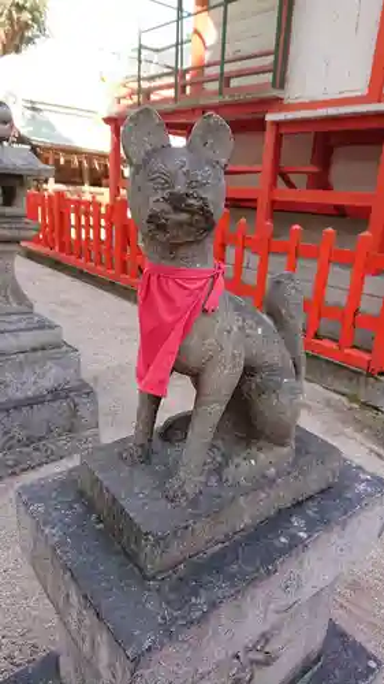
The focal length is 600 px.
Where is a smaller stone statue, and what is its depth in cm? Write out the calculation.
Pixel: (207, 320)
Edge pixels: (149, 107), (239, 482)
Apparent size = √((239 - 149)² + (482 - 107)²) = 386 px
Physical size ≈ 62.1 cm
Distance = focal length · physical size / apparent size = 600 · 62.1 / 386 = 96.5 cm
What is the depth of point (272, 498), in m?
1.071
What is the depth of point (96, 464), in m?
1.077
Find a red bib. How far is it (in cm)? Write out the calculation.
Pixel: (171, 316)
Edge pixels: (141, 390), (190, 268)
Apparent size = √((190 - 141)² + (390 - 268)²) = 131 px
Physical size ≈ 20.6 cm
Distance = focal length · physical size / apparent size = 600 · 20.6 / 131 = 94.4 cm
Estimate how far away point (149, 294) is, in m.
0.964
